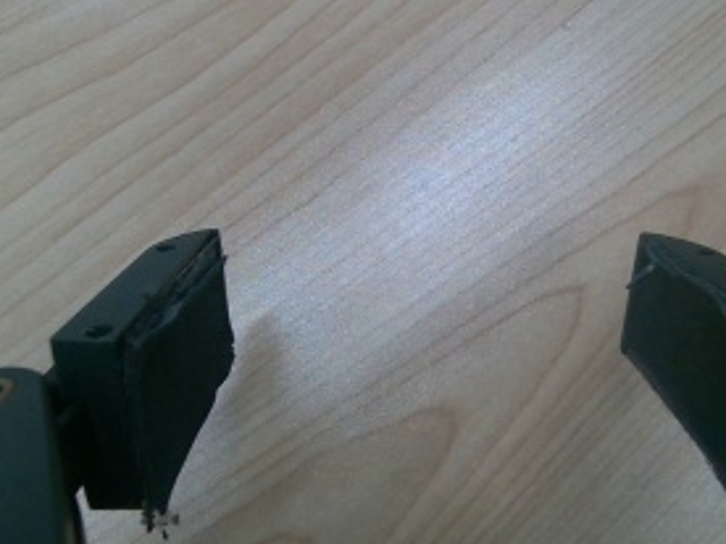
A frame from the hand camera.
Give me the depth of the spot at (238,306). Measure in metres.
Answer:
Around 0.123 metres
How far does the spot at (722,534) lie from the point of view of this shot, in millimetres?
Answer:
Around 107 millimetres
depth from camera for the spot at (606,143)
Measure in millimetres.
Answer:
Around 135 millimetres
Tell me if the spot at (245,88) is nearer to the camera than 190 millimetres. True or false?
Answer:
True
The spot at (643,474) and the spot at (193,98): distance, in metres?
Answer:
Around 0.130 metres
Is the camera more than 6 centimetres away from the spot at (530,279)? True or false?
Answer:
True
